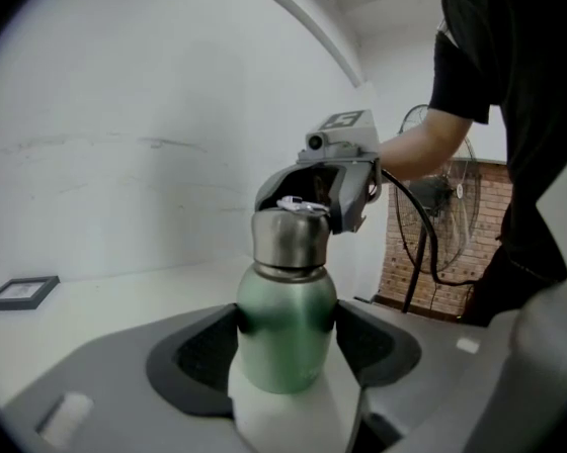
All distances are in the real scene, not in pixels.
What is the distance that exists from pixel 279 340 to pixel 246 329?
26mm

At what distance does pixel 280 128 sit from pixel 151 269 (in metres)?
0.57

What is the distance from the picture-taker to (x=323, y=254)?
98 millimetres

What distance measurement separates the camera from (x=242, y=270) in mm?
347

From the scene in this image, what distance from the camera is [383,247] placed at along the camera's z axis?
54.06 inches

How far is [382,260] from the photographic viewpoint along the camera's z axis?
4.539 ft

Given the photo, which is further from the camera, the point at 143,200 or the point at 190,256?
the point at 190,256

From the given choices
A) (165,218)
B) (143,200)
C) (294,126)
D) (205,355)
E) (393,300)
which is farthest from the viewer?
(393,300)

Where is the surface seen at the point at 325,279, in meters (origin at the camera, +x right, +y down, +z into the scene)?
(0.028, 0.036, 0.098)

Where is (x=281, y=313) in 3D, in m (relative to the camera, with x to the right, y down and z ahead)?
(-0.001, 0.055, 0.088)

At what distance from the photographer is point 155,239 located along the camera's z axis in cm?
27.2

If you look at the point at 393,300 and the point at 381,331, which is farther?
the point at 393,300

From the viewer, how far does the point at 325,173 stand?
0.527ft

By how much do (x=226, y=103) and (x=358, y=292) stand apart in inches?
58.41

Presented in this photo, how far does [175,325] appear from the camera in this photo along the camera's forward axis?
65 millimetres

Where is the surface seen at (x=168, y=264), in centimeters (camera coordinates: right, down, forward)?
(-26.2, 8.5, 29.5)

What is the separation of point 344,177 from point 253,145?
0.40 m

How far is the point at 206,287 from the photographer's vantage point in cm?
25.7

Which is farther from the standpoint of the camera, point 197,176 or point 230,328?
point 197,176

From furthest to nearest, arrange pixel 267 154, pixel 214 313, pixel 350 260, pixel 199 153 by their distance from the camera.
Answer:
pixel 350 260 > pixel 267 154 > pixel 199 153 > pixel 214 313

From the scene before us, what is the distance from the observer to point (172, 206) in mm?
294

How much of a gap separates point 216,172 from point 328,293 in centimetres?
37.8

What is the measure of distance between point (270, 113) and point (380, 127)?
1236 millimetres
